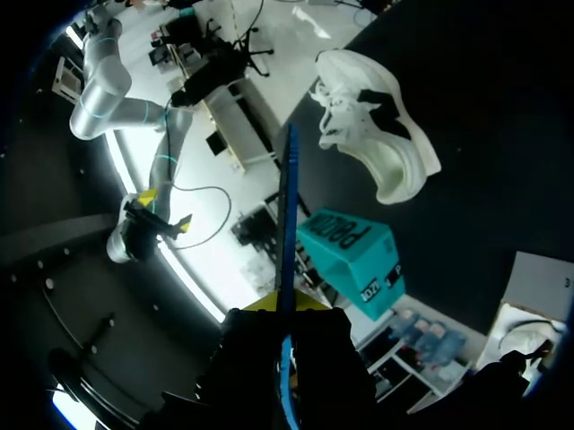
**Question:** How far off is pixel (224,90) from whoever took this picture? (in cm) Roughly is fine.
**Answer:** Roughly 276 centimeters.

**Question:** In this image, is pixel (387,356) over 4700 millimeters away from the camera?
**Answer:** No.

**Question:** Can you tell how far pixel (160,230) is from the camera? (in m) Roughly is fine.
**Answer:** Pixel (160,230) sits about 0.34 meters away.

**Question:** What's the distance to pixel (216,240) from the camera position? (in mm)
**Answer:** It's 3068 millimeters away.

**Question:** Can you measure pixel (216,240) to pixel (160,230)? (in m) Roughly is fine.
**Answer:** That's roughly 2.90 meters.

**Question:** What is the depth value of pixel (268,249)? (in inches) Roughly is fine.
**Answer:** Maybe 117 inches.

